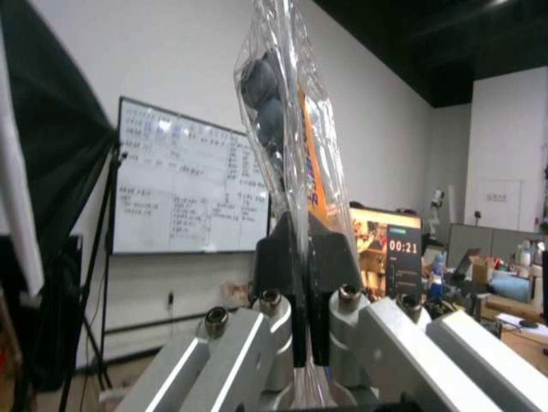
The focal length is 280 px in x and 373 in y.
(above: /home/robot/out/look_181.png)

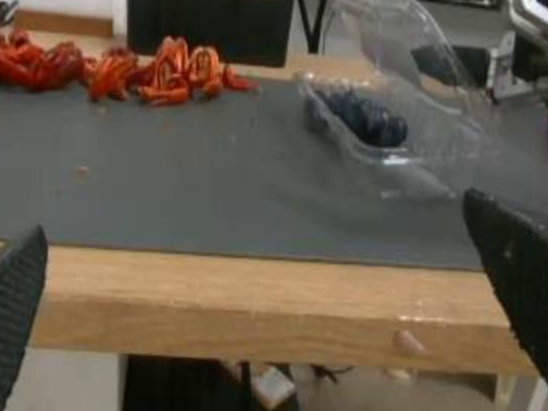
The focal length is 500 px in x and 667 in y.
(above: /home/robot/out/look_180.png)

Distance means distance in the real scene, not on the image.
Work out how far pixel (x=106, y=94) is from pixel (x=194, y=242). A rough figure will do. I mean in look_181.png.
Around 1.1 meters
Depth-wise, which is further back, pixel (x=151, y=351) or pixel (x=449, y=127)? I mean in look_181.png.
Pixel (x=449, y=127)
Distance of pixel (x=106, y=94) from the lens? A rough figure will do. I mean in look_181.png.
Around 2.1 meters
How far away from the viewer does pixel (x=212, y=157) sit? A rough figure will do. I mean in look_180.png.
Around 0.4 meters
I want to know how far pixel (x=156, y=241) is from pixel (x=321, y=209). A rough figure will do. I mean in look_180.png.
Around 0.1 meters
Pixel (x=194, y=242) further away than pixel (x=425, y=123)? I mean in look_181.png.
No
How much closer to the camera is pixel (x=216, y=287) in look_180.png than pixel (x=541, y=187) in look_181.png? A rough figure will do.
4.1 meters
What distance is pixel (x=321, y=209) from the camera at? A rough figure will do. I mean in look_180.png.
Around 0.3 meters
